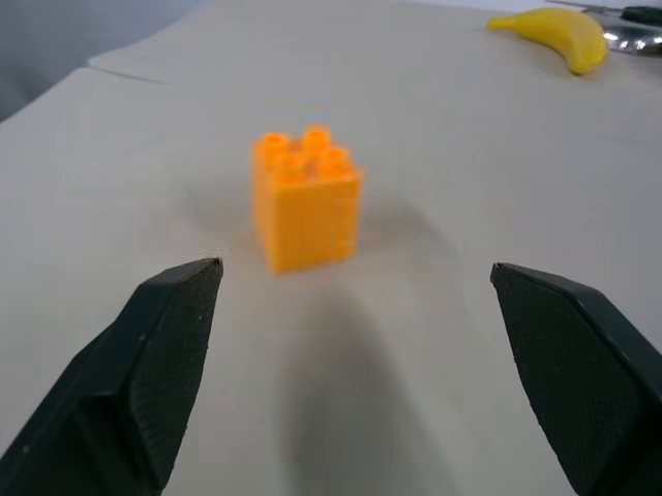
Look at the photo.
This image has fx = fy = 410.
Question: Based on this photo, what's the distance between the spot at pixel <415, 237> and the spot at pixel <582, 313>? In cm, please.
Answer: Just about 10.4 centimetres.

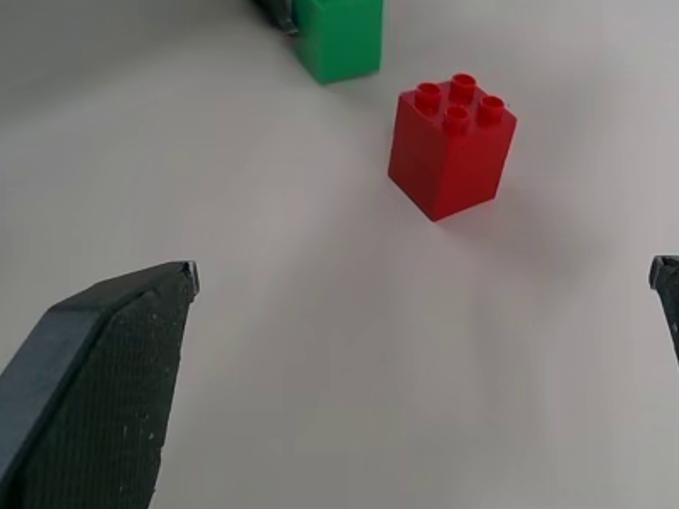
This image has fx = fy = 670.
Question: Based on this photo, what's the distance between the spot at pixel <437, 389> and the spot at pixel <395, 63>? In cm, please.
Answer: Just about 18.3 centimetres.

